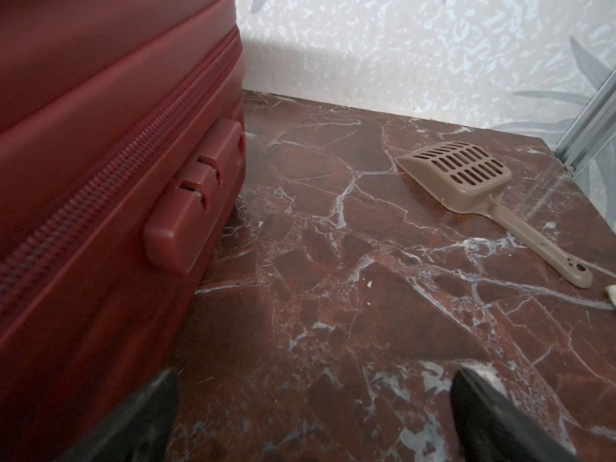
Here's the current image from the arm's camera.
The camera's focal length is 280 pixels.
[request] How far would the fingers have to move in a straight line to touch the brown scoop @ (x=464, y=177)? (in centimeters)
[reply] Approx. 25.2 cm
[request] How far would the fingers have to move in a straight line to touch the zipper track @ (x=10, y=298)? (in centimeters)
[reply] Approx. 8.6 cm
